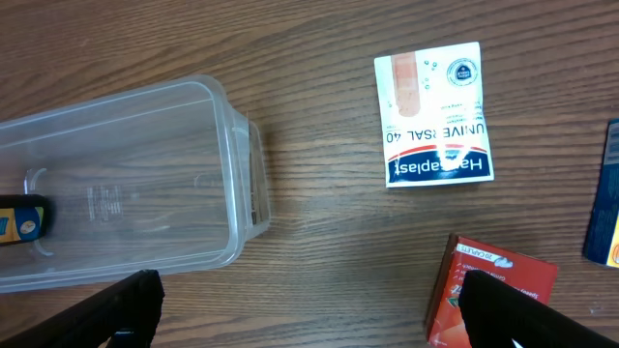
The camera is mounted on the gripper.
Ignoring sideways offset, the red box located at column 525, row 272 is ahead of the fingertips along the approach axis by 4.1 inches.
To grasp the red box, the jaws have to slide right.
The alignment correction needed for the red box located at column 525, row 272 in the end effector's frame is 6.2 inches right and 3.5 inches down.
